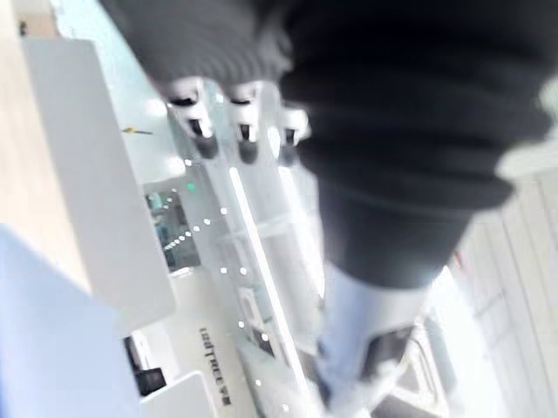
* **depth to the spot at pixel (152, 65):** 6.7 cm
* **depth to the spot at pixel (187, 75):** 6.9 cm
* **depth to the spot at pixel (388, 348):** 6.5 cm
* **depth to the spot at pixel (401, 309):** 5.8 cm
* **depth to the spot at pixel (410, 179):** 4.4 cm
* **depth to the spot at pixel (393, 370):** 7.1 cm
